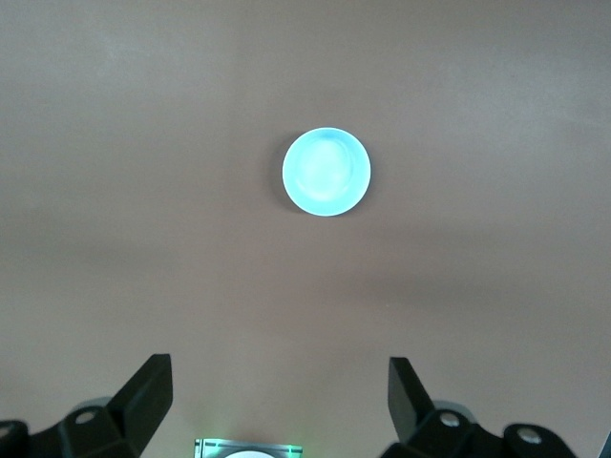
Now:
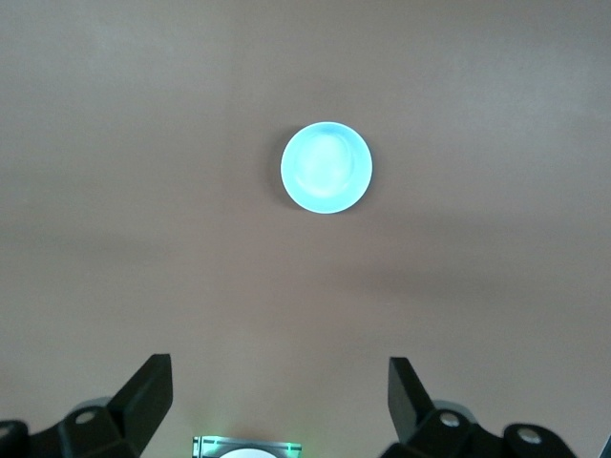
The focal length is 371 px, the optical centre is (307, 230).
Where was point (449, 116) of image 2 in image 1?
[444, 122]
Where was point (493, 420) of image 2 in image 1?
[493, 420]
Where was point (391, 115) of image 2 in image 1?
[389, 121]
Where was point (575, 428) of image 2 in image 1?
[573, 430]
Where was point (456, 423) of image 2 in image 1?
on the gripper
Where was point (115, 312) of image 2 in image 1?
[118, 314]
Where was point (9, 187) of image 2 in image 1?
[17, 191]
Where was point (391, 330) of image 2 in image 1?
[390, 332]
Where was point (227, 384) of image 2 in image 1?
[229, 385]
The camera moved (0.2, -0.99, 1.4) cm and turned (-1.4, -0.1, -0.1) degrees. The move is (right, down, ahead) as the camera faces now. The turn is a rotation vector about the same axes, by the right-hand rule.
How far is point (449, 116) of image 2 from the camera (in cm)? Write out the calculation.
In image 1: (444, 122)
Lens distortion: small
Without the rotation = (444, 122) rotated by (1.4, 0.1, 0.1) degrees = (446, 112)
Disparity in y = 112 − 116 = -4 px, too small to triangulate
Estimated depth ≈ 50.8 cm
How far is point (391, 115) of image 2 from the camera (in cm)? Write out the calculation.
In image 1: (389, 121)
Lens distortion: small
Without the rotation = (389, 121) rotated by (1.4, 0.1, 0.1) degrees = (390, 111)
Disparity in y = 111 − 115 = -4 px, too small to triangulate
Estimated depth ≈ 50.6 cm
